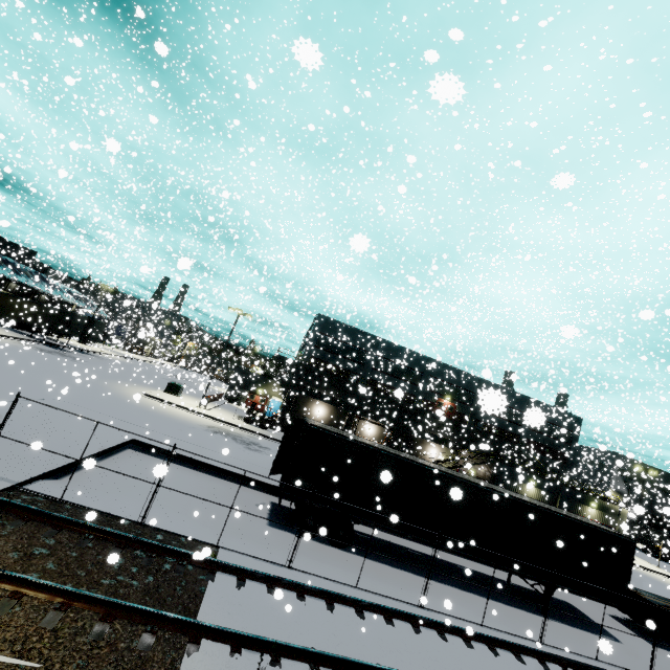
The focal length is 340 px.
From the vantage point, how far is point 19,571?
5855mm

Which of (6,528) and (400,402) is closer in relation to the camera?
(6,528)

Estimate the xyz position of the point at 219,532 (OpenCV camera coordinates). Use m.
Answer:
(-3.55, 6.06, 10.28)

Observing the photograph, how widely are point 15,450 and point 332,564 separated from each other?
34.6 ft

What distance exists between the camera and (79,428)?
1402 cm

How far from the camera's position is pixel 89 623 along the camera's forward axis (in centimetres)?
534

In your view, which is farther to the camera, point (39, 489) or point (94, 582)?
point (39, 489)

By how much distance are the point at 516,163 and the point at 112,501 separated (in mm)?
12787

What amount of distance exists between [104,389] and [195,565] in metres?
22.4

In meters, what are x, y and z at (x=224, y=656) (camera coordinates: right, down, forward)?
(-1.85, 5.38, 5.60)

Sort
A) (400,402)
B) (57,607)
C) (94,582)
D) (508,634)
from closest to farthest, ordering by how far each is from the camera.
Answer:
(57,607) < (94,582) < (508,634) < (400,402)

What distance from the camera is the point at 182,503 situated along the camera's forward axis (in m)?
11.8

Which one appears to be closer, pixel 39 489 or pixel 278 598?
pixel 278 598

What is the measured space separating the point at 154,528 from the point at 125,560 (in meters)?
1.82

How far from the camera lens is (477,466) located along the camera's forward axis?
40312 mm

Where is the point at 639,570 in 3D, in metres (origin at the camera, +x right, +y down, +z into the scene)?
(29.99, 23.17, 33.03)

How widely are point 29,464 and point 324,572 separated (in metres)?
9.08

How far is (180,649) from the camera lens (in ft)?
18.0

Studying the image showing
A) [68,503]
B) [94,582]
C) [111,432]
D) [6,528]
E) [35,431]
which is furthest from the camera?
[111,432]

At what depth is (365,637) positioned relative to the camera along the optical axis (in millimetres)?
7438

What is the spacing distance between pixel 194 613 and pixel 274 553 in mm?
3994

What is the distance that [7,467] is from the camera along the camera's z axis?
9.02 m

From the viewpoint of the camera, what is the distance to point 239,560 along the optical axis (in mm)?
8625
